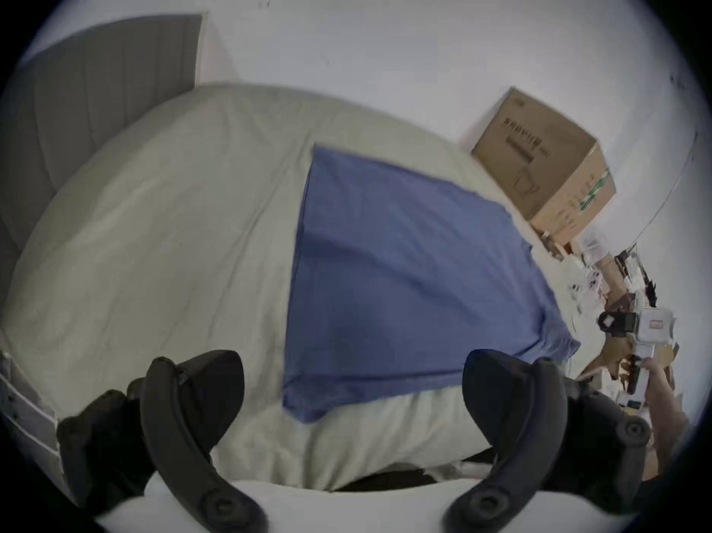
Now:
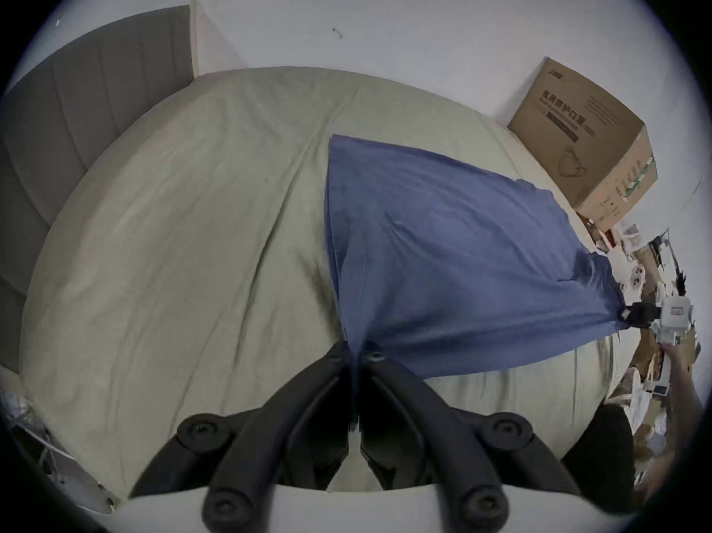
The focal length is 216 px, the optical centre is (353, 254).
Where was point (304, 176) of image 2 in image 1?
[288, 173]
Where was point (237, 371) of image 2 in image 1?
[226, 297]
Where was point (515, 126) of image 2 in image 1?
[477, 152]
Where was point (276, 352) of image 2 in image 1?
[259, 284]
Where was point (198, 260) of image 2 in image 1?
[204, 220]
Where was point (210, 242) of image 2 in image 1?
[214, 210]
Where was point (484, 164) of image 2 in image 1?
[438, 179]
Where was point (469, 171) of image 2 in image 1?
[422, 182]
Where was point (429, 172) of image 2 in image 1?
[387, 179]
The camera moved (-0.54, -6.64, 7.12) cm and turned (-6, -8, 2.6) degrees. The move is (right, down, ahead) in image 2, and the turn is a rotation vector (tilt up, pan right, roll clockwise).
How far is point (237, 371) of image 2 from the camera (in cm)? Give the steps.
Same point in image 1: (226, 297)
Lens distortion: too large to triangulate
Depth by eye ~ 14.1 cm
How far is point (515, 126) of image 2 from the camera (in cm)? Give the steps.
Same point in image 1: (477, 152)
Lens distortion: too large to triangulate
Depth by eye ~ 77.3 cm
